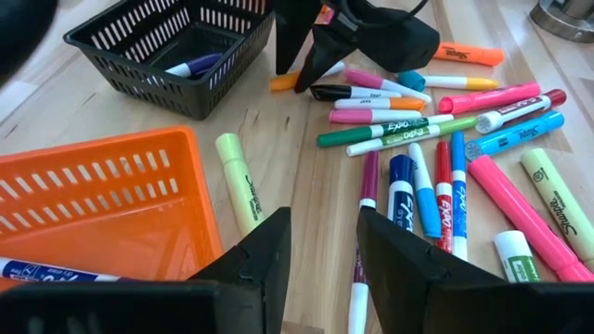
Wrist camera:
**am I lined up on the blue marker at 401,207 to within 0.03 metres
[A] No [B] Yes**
A

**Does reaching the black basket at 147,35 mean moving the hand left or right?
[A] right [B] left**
B

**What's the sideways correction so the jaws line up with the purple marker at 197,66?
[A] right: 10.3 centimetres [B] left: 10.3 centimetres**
B

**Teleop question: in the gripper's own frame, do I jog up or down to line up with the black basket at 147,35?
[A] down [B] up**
B

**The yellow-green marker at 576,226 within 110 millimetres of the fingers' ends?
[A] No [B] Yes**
A

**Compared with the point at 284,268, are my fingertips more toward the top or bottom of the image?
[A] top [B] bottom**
A

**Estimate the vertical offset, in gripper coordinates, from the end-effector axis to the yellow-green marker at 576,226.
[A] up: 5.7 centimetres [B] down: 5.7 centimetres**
B

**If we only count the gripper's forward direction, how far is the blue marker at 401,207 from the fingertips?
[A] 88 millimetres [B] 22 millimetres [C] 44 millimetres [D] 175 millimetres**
A

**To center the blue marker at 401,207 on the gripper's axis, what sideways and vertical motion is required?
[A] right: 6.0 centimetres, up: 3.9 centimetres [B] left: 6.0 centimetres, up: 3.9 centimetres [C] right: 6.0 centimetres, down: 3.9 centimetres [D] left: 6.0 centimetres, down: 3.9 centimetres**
C

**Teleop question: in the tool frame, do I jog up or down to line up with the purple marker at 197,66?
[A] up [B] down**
A

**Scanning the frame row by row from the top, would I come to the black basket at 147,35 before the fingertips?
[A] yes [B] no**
A

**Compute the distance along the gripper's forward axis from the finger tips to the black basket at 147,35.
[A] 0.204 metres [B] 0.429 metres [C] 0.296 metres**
A

